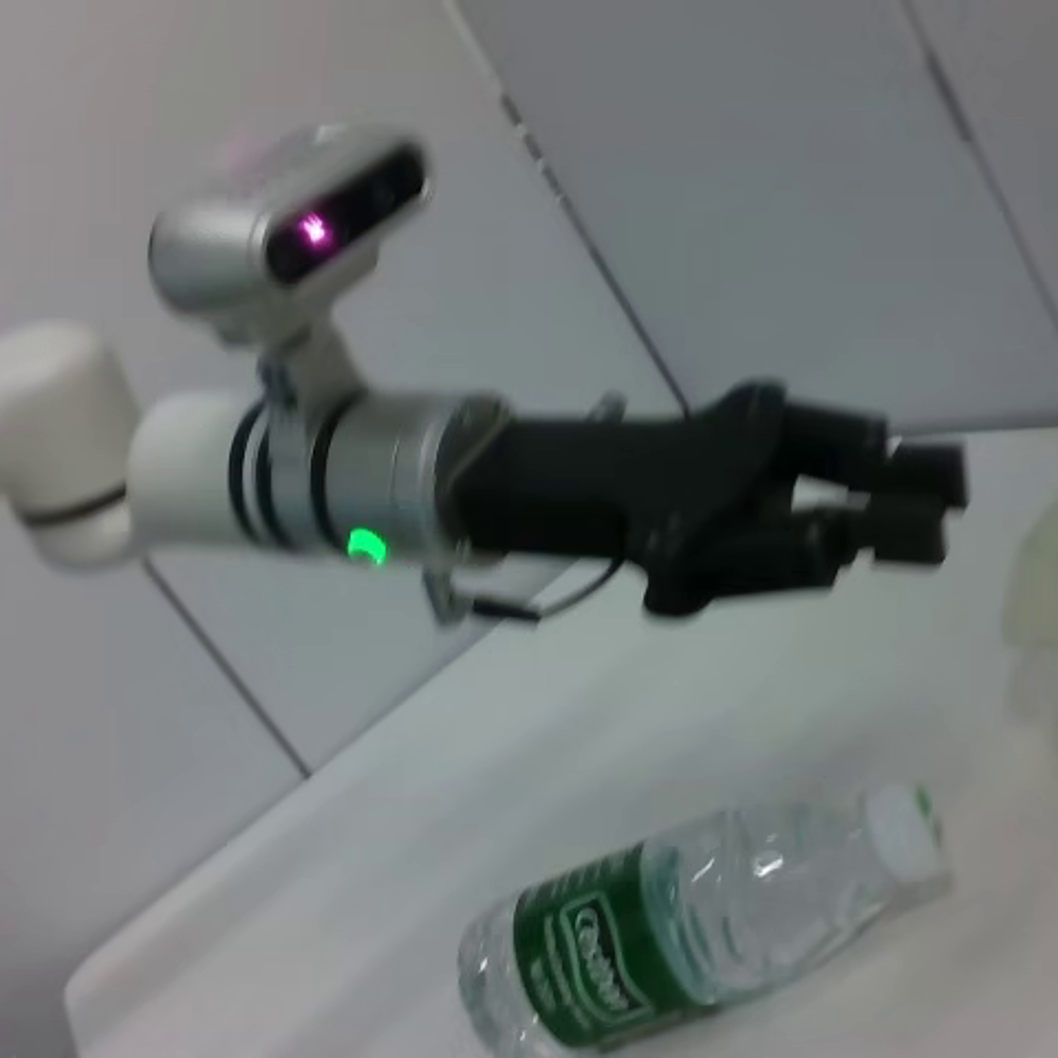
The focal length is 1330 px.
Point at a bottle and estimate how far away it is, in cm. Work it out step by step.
Pixel: (728, 904)
Opposite edges: (462, 1003), (939, 830)
Size in pixels = √((939 − 462)² + (1003 − 830)²) = 507 px
Real size ≈ 17.9 cm
Distance from the camera = focal length × real size / size in pixels = 1330 × 17.9 / 507 = 47.0 cm
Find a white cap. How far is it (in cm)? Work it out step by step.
Pixel: (904, 832)
Opposite edges: (890, 786), (922, 883)
Size in pixels = √((922 − 890)² + (883 − 786)²) = 102 px
Real size ≈ 3.2 cm
Distance from the camera = focal length × real size / size in pixels = 1330 × 3.2 / 102 = 41.7 cm
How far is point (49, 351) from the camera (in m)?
0.47
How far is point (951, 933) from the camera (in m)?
0.44
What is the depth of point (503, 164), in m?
0.99
